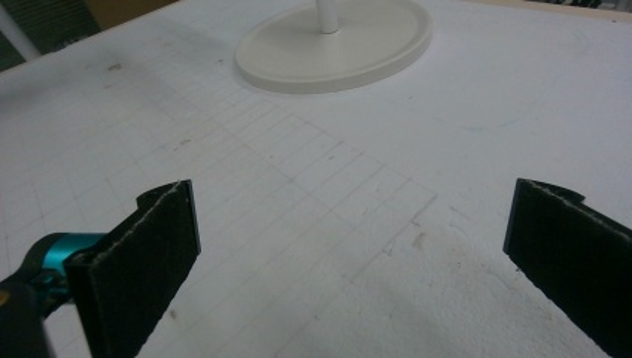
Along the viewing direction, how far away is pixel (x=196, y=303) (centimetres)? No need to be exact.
16 cm
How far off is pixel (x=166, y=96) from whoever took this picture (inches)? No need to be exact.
13 in
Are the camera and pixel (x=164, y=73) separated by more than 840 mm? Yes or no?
No
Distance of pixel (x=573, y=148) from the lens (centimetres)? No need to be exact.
19 cm
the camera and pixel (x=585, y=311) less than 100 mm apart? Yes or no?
Yes
